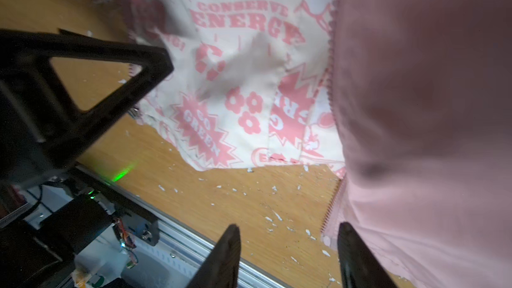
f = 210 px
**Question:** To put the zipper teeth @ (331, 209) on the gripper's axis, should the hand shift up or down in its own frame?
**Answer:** Down

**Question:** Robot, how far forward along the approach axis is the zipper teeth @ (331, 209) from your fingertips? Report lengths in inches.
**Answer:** About 2.7 in

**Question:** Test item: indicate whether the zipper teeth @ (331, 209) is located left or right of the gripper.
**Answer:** Right

